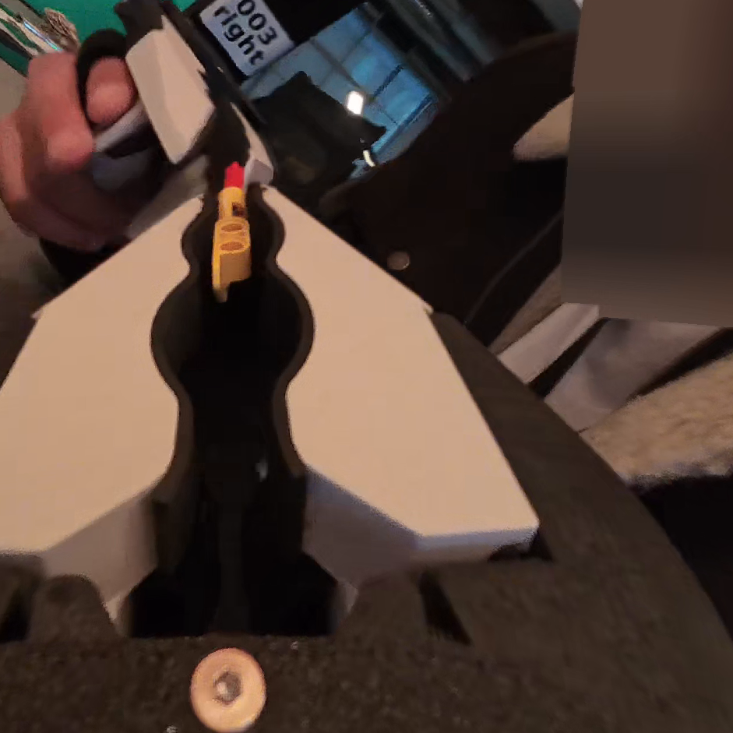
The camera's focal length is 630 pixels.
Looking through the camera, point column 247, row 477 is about 31.5 centimeters away.
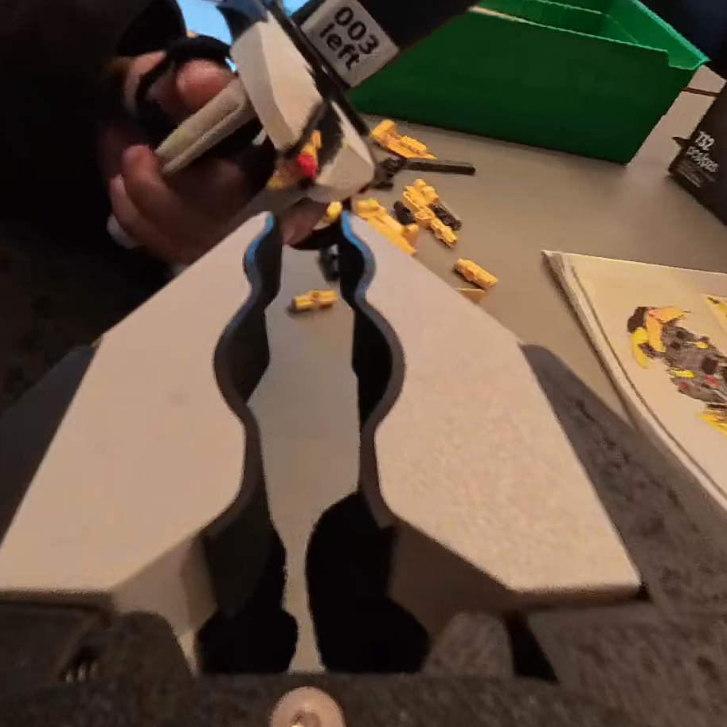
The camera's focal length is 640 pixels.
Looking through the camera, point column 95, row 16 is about 27.2 centimeters away.
